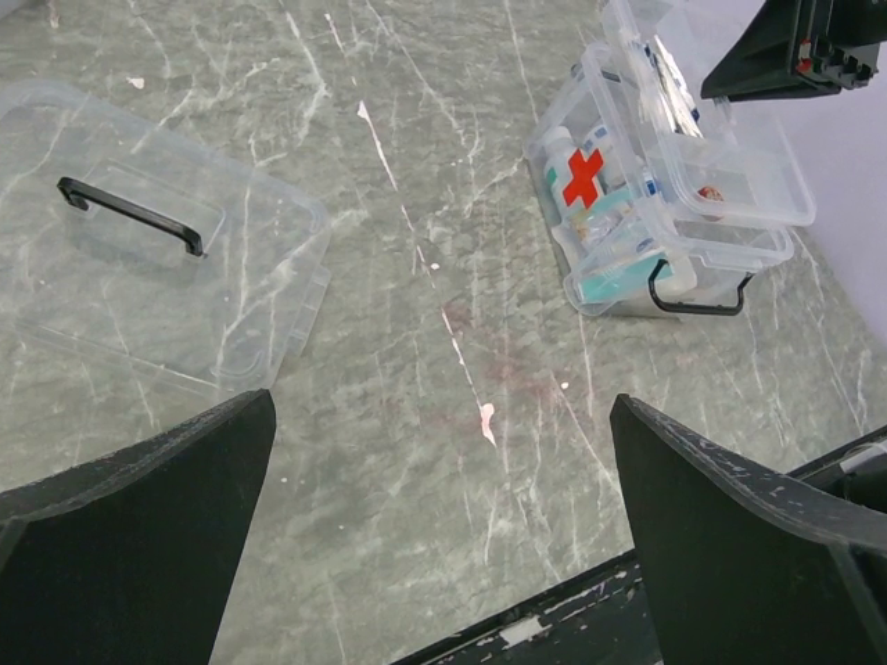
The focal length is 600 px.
**With left and right reversed by mistake, which of the dark handle at <76, 190> or the red cross at <582, 166> would be picked as 'the one on the right'?**
the dark handle

**Suppose this photo were printed on window glass so it reads correctly from indoors. Seen from indoors, is the dark handle at <76, 190> to the right or left of the red cross at <582, 166>?**
left

**With one ping from a sonar on the camera, would it pick up the echo off the dark handle at <76, 190> before the one off the red cross at <582, 166>?**
yes

